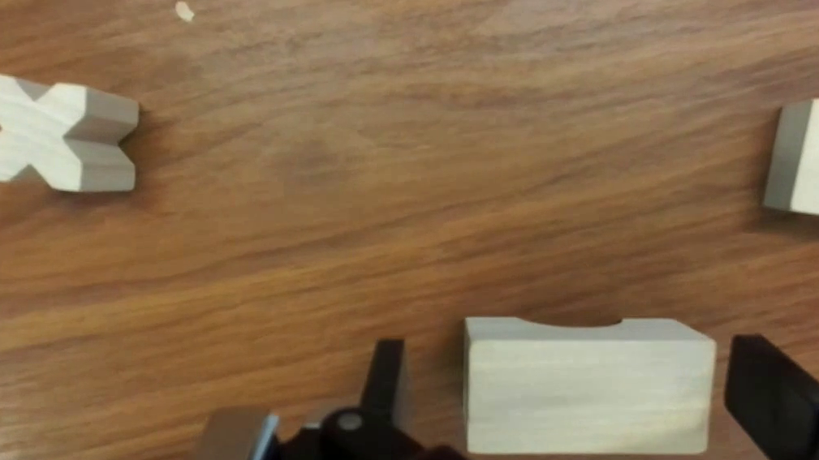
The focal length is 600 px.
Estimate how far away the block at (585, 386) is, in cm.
15.4
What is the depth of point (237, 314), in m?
0.181
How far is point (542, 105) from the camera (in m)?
0.172
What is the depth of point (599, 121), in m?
0.173
